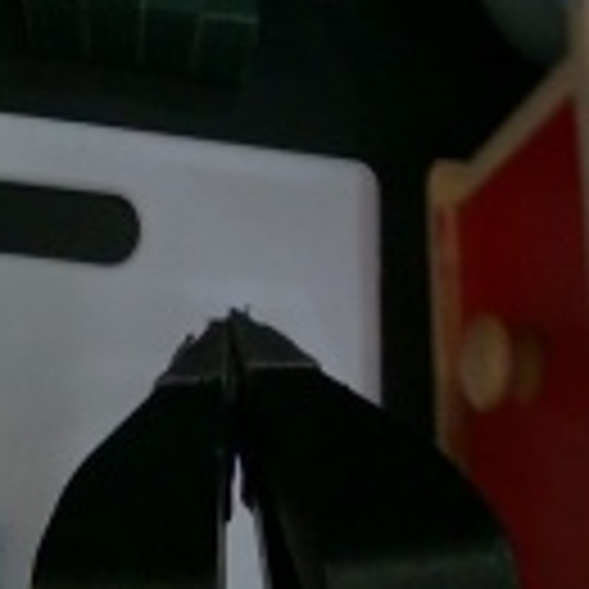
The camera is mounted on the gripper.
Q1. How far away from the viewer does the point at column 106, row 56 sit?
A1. Approximately 0.260 meters

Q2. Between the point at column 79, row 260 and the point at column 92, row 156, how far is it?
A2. Approximately 0.031 meters

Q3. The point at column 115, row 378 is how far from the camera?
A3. Approximately 0.246 meters

